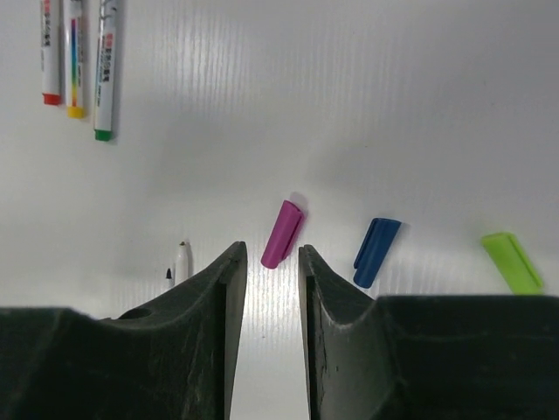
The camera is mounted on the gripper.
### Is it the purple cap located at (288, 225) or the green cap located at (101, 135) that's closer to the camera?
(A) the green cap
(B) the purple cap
(B)

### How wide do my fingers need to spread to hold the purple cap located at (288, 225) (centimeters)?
1.5 centimeters

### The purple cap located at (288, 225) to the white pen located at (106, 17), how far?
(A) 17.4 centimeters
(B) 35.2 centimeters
(A)

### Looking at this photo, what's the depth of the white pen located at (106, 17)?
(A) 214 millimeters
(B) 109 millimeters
(A)

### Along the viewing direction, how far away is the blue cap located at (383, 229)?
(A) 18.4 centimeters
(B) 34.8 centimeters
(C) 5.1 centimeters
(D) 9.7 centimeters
(A)

